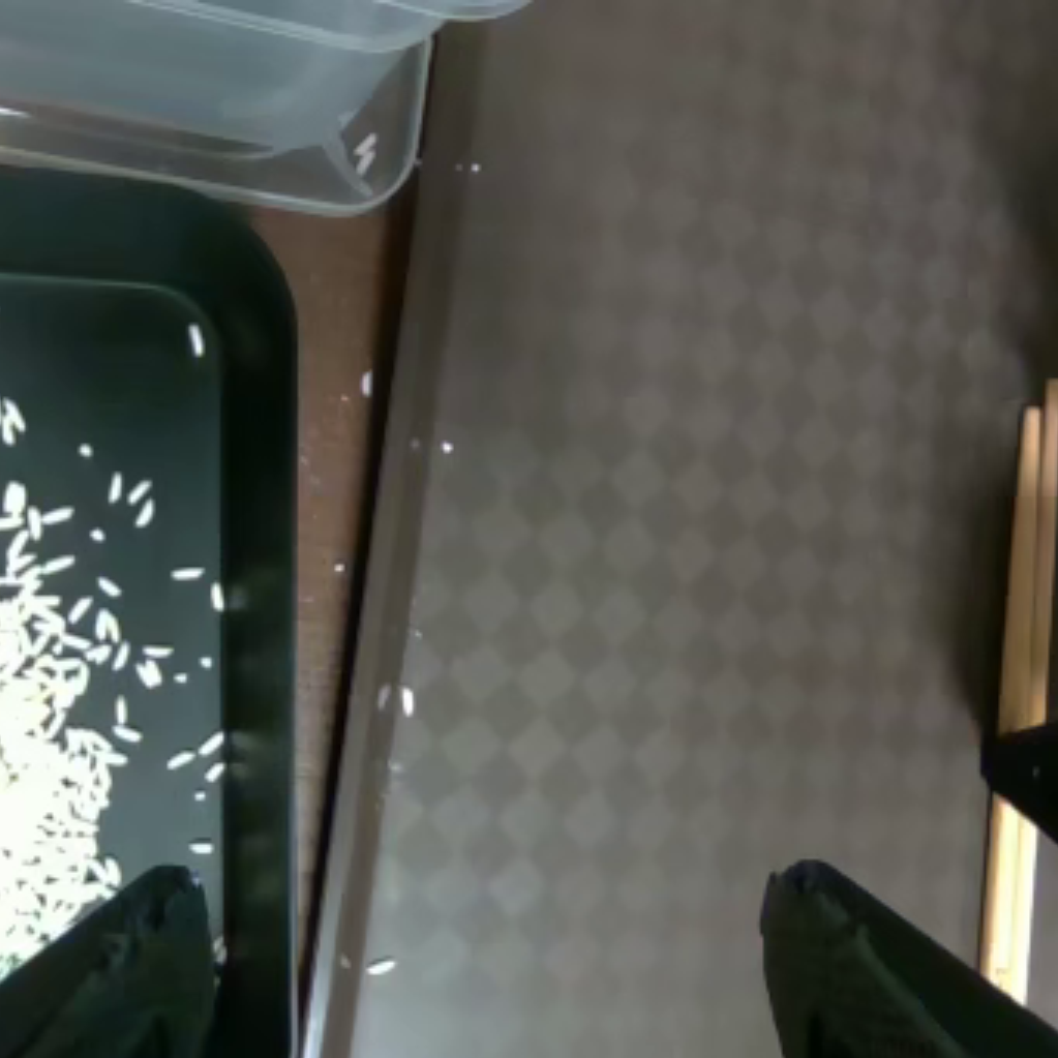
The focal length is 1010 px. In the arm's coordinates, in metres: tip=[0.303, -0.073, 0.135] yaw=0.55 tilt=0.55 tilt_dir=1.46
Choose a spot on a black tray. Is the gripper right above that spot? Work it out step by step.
Black tray: pixel (110, 262)
Where the gripper would land: (259, 695)
Offset right in the image ~ -0.032 m
Offset up in the image ~ 0.092 m
Image right, in the arm's axes = (cos(yaw), sin(yaw)) = (cos(0.55), sin(0.55)) = (0.853, 0.523)
Image up, in the arm's axes = (-sin(yaw), cos(yaw)) = (-0.523, 0.853)
Move = offset right * image right + offset up * image up = -0.032 * (0.853, 0.523) + 0.092 * (-0.523, 0.853) = (-0.075, 0.062) m
Goal = tip + move = (0.303, -0.073) + (-0.075, 0.062) = (0.228, -0.011) m
Distance to move = sqrt((-0.075)**2 + 0.062**2) = 0.097 m
Lined up (within 0.02 m)? 0.097 >= 0.02, so no
